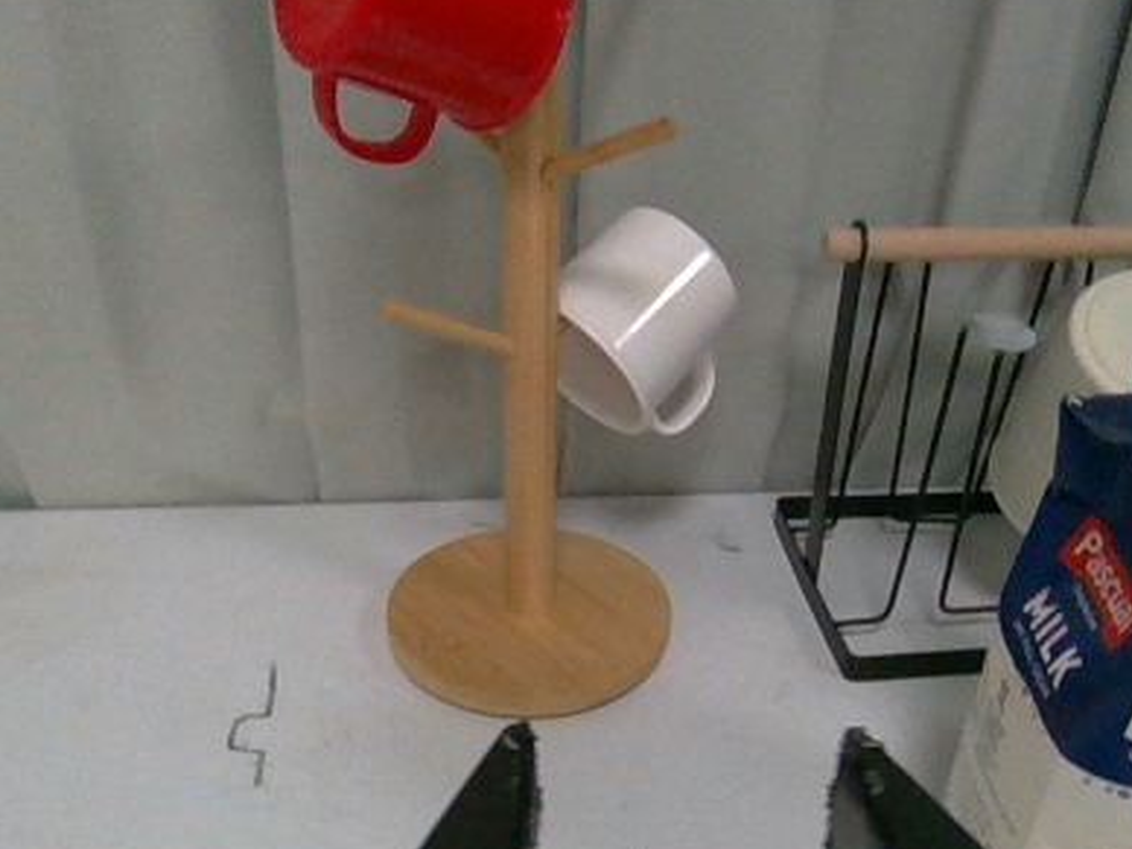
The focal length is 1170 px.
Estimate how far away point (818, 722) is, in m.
0.476
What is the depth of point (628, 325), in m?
0.451
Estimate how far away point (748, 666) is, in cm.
50.3
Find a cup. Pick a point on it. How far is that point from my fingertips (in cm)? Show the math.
Where the fingertips would meet: at (660, 736), depth ≈ 10.2 cm
Cup: at (646, 299), depth ≈ 45.6 cm
Forward = object depth − fingertip depth = 45.6 − 10.2 = 35.4 cm
Right of the fingertips ≈ 2.6 cm
Down from the fingertips ≈ -9.6 cm
Total distance = √(forward² + right² + down²) = √(35.4² + 2.6² + (-9.6)²) = 36.8 cm
